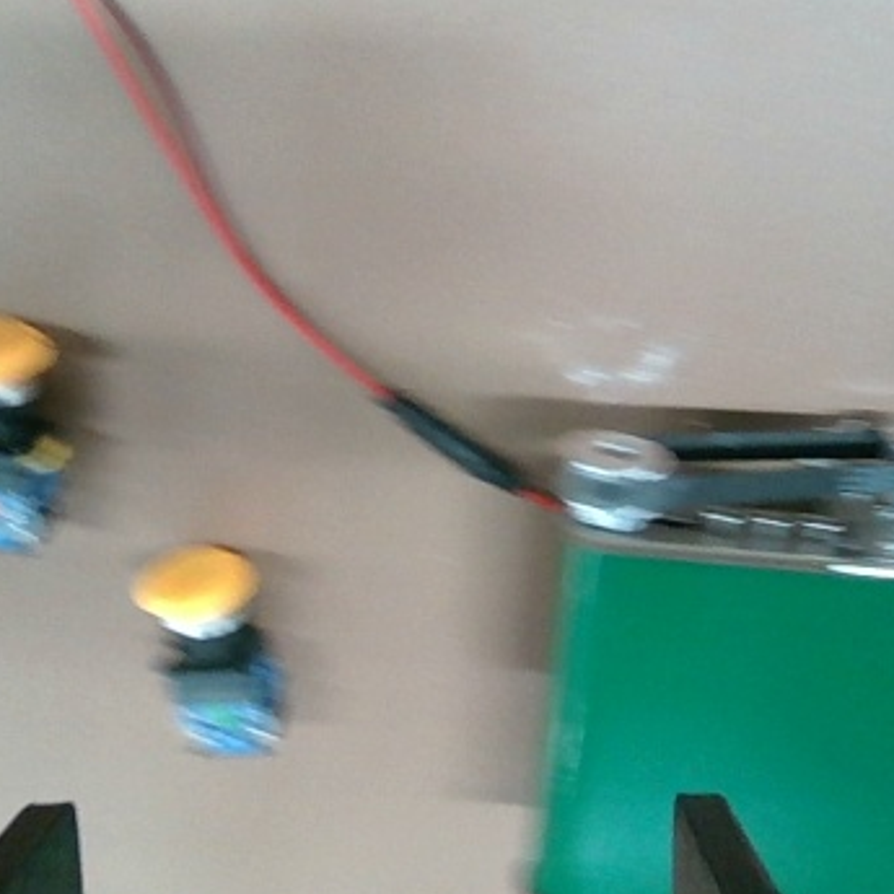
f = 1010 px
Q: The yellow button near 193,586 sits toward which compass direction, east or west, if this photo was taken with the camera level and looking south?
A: East
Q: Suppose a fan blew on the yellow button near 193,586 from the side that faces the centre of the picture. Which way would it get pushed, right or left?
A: Left
